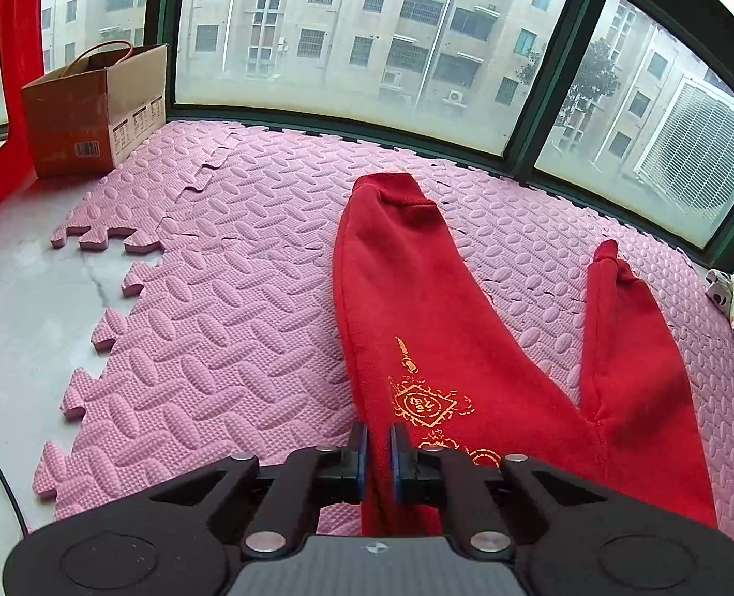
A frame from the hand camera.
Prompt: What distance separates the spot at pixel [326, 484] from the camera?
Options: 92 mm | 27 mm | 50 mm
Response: 92 mm

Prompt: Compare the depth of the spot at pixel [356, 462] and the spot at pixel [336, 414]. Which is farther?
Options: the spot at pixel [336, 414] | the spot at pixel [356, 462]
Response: the spot at pixel [336, 414]

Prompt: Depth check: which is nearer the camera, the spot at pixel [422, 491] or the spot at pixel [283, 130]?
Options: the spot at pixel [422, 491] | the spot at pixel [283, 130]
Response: the spot at pixel [422, 491]

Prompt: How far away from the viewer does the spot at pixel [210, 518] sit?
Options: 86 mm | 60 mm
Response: 60 mm

